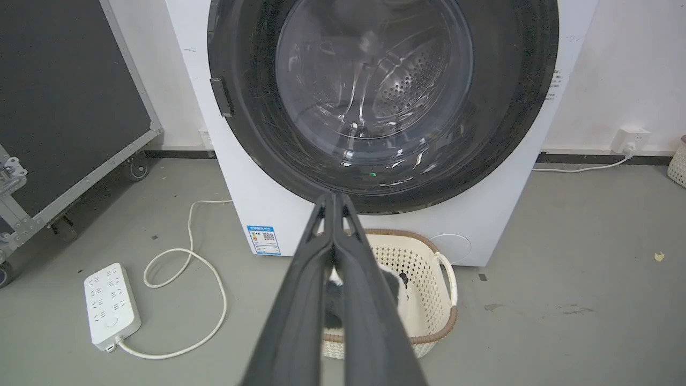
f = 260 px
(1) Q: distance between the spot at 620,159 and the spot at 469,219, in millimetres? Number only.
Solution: 921
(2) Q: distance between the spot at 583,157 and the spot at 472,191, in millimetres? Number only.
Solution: 850
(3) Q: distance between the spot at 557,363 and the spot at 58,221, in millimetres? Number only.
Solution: 1361
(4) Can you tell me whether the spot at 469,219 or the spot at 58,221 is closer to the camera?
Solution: spot at 469,219
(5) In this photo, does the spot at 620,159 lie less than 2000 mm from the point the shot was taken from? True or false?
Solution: True.
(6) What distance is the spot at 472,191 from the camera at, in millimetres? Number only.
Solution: 505
